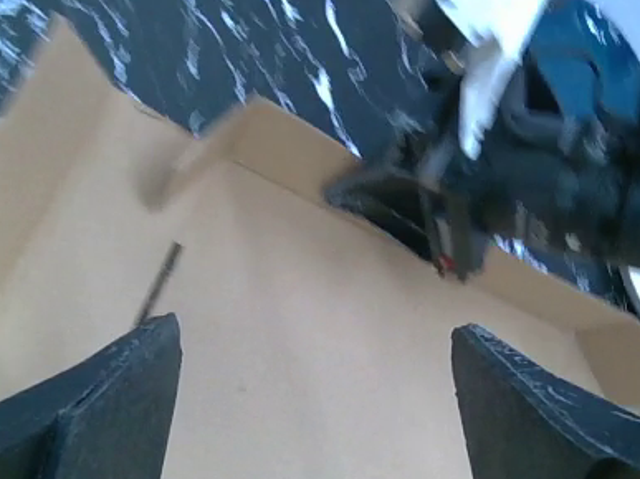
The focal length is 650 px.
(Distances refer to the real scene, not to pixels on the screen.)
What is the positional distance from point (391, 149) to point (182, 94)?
173mm

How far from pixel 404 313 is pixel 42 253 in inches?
8.56

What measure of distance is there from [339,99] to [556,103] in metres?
0.21

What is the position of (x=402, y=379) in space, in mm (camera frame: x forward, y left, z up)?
(400, -52, -87)

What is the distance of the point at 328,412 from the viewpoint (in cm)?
37.1

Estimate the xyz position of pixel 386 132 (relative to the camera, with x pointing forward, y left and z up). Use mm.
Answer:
(494, -51, 81)

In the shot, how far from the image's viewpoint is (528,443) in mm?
91

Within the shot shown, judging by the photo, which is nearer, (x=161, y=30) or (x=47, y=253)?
(x=47, y=253)

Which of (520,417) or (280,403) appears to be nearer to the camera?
(520,417)

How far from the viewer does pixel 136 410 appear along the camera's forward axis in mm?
116

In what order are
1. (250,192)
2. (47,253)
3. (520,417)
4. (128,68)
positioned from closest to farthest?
(520,417) → (47,253) → (250,192) → (128,68)

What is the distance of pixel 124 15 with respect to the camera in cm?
42.6

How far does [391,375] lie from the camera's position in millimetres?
397

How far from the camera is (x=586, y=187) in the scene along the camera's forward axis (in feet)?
0.82

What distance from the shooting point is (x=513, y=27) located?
0.696ft

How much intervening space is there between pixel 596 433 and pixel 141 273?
0.30 metres

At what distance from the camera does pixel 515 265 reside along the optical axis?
0.40 metres

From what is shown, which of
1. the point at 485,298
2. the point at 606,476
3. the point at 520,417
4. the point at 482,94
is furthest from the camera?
the point at 485,298

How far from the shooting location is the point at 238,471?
0.34 metres

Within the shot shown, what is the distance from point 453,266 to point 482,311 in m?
0.14

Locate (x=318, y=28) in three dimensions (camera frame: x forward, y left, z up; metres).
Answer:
(0.504, 0.001, 0.164)

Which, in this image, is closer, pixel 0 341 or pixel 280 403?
pixel 0 341

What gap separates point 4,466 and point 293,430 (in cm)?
29.8
